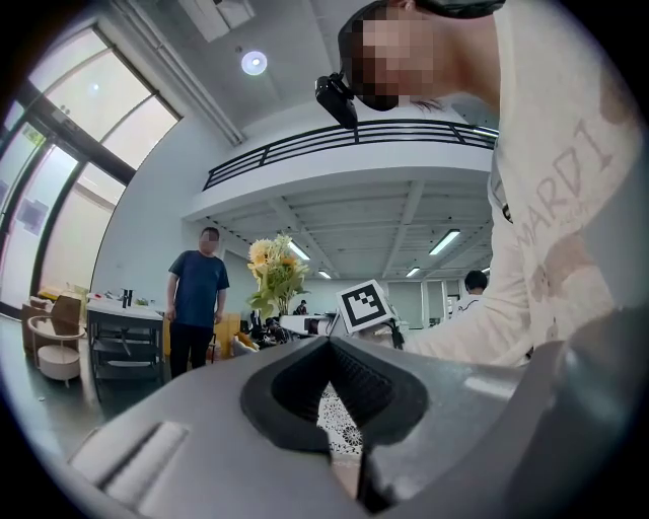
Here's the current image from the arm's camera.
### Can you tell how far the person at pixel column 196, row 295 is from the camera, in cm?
107.7 centimetres.

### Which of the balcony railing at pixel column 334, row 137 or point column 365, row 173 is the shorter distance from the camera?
Point column 365, row 173 is closer to the camera.

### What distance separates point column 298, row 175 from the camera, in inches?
It's 58.1 inches away.

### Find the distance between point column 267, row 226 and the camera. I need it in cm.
Roughly 273.1 centimetres.

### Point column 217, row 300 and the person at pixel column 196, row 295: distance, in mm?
~259 millimetres

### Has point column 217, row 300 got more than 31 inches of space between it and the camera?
yes

